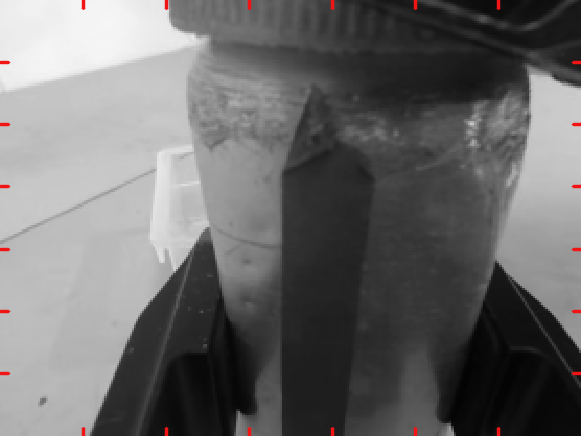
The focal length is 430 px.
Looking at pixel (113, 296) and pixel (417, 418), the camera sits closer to pixel (417, 418).
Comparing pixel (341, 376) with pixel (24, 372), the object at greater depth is pixel (24, 372).
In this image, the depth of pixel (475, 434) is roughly 6.7 centimetres.
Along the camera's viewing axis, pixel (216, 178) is 5.8 centimetres out.
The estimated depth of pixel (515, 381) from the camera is 6.2 centimetres.
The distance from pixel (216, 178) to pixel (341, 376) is 3.3 centimetres.
